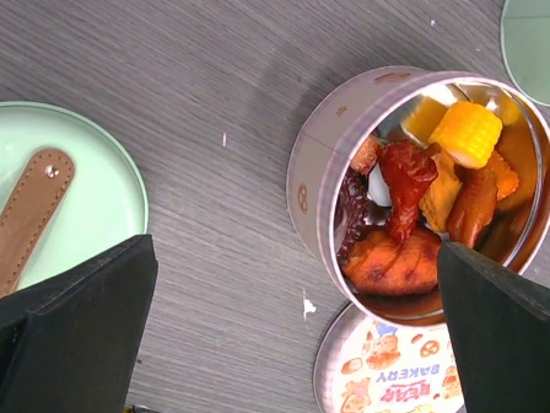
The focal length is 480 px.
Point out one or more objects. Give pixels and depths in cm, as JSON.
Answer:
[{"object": "round tin", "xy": [321, 160], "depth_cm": 23.0}, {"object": "food", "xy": [420, 188], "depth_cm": 25.1}]

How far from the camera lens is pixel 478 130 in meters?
0.26

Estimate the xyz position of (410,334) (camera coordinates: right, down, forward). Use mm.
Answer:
(92, 86, 321)

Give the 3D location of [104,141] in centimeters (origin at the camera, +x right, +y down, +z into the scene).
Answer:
(-8.1, -3.1, 23.2)

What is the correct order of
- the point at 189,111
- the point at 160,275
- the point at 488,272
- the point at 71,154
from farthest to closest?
1. the point at 160,275
2. the point at 189,111
3. the point at 71,154
4. the point at 488,272

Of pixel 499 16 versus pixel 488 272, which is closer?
pixel 488 272

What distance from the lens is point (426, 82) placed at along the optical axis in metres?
0.21

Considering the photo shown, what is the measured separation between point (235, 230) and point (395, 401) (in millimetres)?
175

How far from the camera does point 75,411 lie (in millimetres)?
99

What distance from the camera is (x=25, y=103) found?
226 millimetres

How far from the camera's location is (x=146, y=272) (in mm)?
141

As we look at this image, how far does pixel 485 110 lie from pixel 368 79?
0.225 feet

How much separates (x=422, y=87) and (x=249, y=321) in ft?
0.57

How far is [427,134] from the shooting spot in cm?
27.6

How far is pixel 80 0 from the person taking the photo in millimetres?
221

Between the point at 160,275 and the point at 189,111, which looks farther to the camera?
the point at 160,275

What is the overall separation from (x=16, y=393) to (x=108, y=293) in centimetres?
3.6

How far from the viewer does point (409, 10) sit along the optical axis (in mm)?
264
